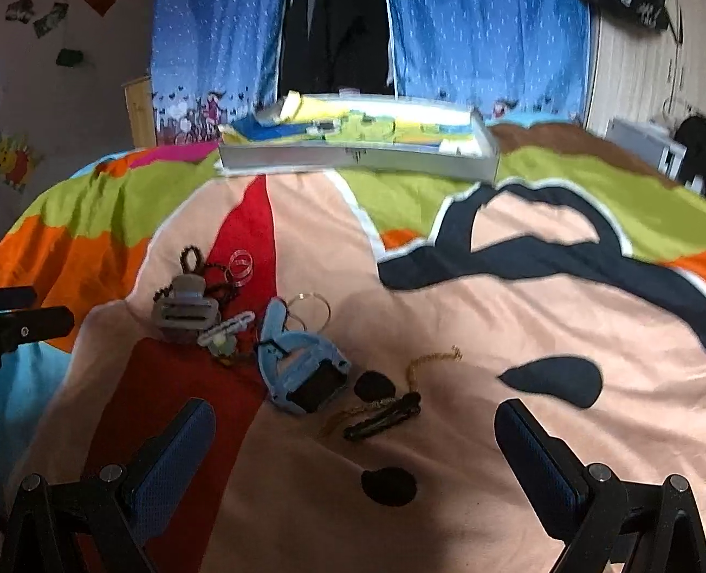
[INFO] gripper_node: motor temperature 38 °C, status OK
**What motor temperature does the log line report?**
38 °C

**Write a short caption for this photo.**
Hair clips and small accessories lie on a colorful cartoon-print bedspread in front of a shallow box.

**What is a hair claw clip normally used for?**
It is used to gather hair and hold it in place.

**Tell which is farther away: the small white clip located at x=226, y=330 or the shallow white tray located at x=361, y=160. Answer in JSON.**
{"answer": "shallow white tray"}

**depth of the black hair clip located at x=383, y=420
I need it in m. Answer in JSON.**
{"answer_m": 0.191}

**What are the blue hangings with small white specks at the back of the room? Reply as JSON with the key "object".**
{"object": "curtains"}

